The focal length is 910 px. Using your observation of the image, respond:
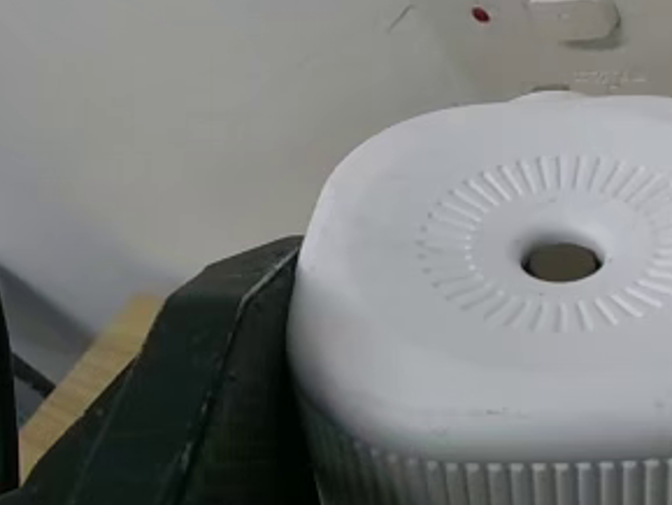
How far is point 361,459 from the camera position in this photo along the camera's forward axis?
3.16 inches

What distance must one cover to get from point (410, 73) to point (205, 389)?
0.211 meters

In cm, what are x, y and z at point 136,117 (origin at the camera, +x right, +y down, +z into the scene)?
(-9.3, -6.4, 44.6)

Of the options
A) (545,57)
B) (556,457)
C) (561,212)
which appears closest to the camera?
(556,457)

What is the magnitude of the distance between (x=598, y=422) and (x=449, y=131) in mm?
48

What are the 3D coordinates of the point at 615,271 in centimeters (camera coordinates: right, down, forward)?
(2.7, 0.2, 8.6)

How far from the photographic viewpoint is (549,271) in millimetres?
97

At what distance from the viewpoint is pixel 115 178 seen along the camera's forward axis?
0.537m

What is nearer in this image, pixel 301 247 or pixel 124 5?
pixel 301 247

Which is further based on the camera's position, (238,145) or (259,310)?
(238,145)

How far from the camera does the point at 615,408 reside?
0.236 feet

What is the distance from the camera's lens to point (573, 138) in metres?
0.105

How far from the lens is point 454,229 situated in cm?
9.6

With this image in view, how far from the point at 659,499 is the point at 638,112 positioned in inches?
1.98

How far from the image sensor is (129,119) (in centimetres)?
45.2

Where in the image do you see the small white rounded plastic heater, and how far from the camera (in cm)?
[570,399], 7.3 cm

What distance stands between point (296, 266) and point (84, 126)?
0.425 metres

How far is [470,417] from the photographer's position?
0.074 m
